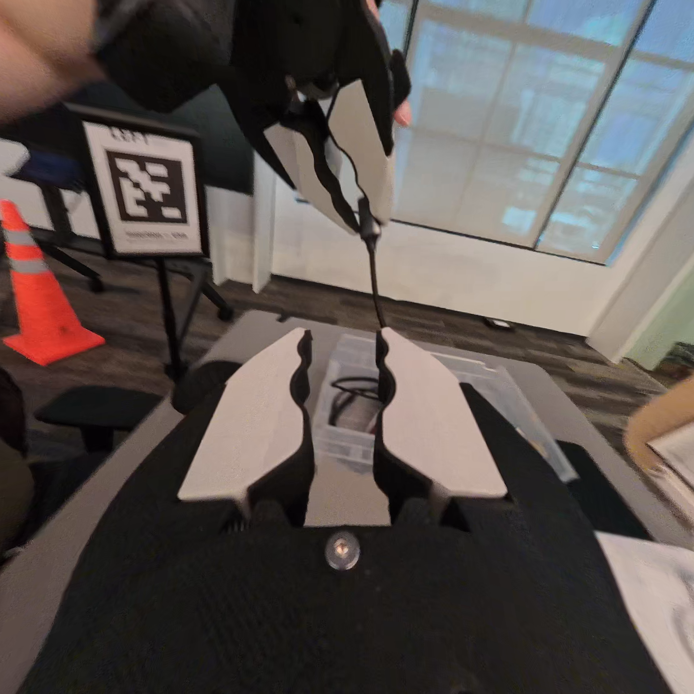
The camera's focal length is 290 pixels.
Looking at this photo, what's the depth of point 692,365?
2.786 m.
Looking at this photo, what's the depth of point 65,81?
0.234 m.
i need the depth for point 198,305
2.198 m.
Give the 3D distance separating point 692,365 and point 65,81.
4.376 m.
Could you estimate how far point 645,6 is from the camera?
1.957 m.
